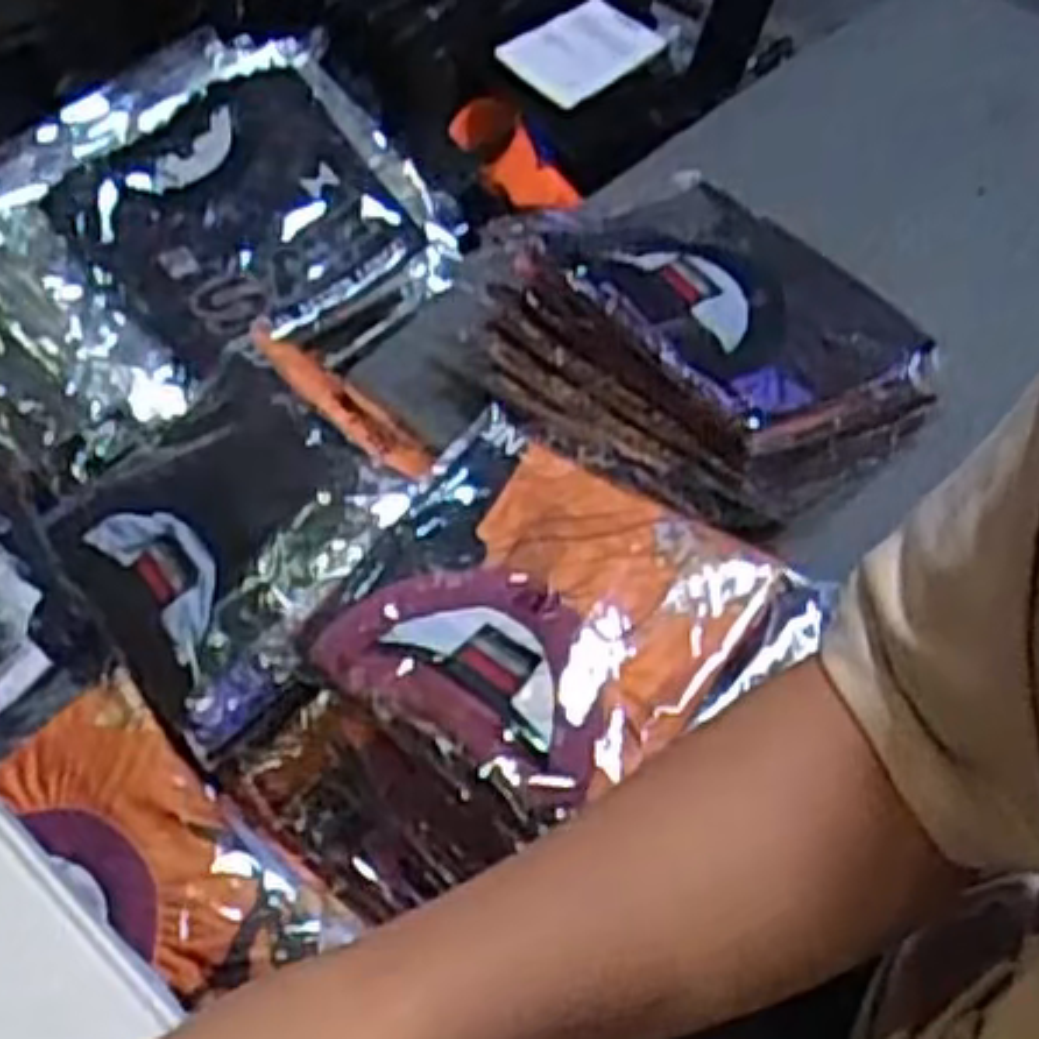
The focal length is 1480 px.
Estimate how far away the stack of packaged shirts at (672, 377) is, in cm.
93.4
